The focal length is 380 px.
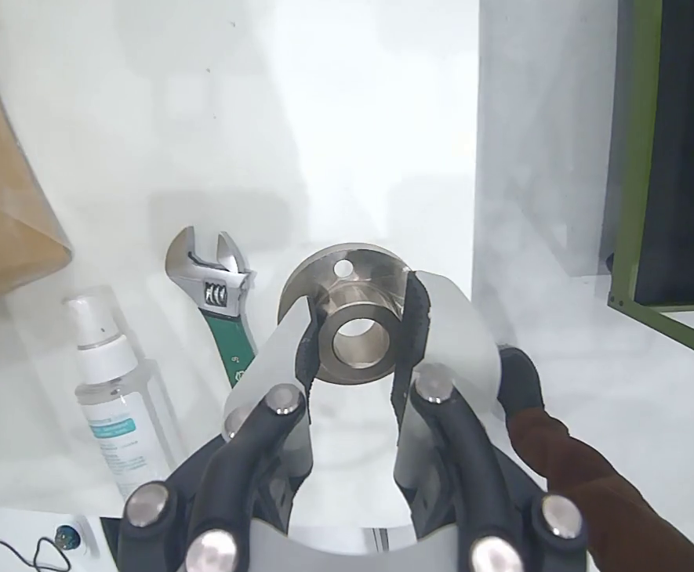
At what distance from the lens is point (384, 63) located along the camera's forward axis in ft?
0.56

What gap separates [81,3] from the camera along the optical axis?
0.578 ft

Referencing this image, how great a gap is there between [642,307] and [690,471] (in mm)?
687

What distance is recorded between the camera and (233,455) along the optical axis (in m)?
0.07

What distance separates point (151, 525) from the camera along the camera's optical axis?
0.07m

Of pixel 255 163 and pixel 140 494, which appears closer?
pixel 140 494

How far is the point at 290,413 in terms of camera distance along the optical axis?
82 millimetres

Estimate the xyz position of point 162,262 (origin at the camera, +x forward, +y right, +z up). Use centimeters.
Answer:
(20.6, -10.0, 1.3)

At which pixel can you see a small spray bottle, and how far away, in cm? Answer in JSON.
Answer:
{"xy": [105, 390], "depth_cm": 19.6}

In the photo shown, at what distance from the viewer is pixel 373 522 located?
23.6cm

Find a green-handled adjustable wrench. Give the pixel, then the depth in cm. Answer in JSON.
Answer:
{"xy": [219, 314], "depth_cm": 20.3}

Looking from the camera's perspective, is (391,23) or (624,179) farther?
(624,179)

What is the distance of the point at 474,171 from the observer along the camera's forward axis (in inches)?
6.95

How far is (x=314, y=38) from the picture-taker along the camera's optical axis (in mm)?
170

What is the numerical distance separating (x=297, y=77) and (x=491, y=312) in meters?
0.73

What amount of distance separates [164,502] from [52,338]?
8.43 inches

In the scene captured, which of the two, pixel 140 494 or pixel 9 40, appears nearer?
pixel 140 494

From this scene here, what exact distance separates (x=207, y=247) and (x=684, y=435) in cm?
119.8

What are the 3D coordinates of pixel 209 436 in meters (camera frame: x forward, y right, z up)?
(0.233, -0.087, -0.094)
